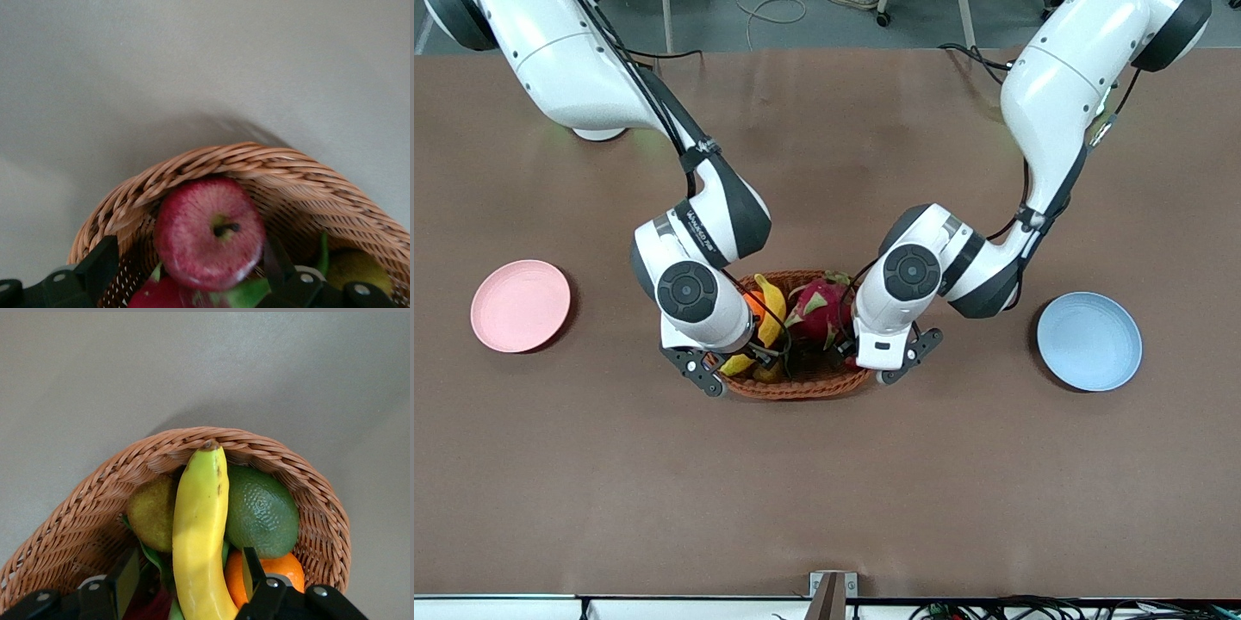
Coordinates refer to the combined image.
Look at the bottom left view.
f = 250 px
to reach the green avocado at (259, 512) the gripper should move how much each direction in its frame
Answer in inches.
Right: 1.9 inches; up: 1.0 inches; forward: 0.8 inches

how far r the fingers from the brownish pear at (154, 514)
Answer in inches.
Roughly 1.9 inches

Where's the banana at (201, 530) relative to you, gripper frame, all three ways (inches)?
Right: 0.3 inches; up: 0.7 inches; forward: 0.2 inches

